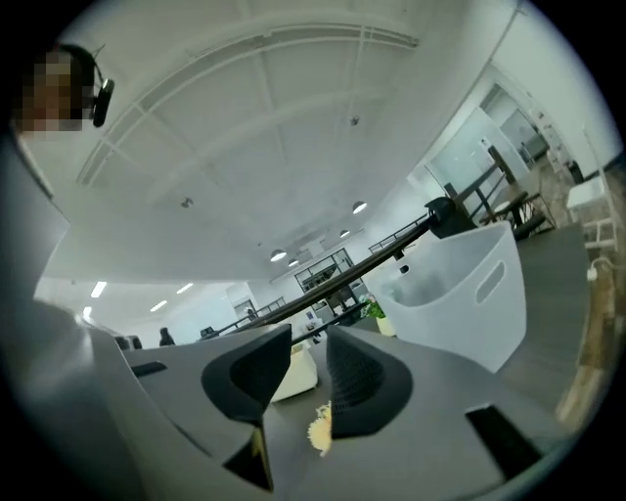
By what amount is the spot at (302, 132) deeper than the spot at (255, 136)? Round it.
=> The range offset of the spot at (302, 132) beyond the spot at (255, 136) is 1 foot.
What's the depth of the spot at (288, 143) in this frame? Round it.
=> The estimated depth of the spot at (288, 143) from the camera is 8 feet.
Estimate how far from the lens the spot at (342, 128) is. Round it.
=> The camera is separated from the spot at (342, 128) by 9 feet.
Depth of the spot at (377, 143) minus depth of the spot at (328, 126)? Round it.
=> The camera's distance to the spot at (377, 143) is greater than its distance to the spot at (328, 126) by 3 feet.
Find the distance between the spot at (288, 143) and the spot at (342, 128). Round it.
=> distance from the spot at (288, 143) to the spot at (342, 128) is roughly 4 feet
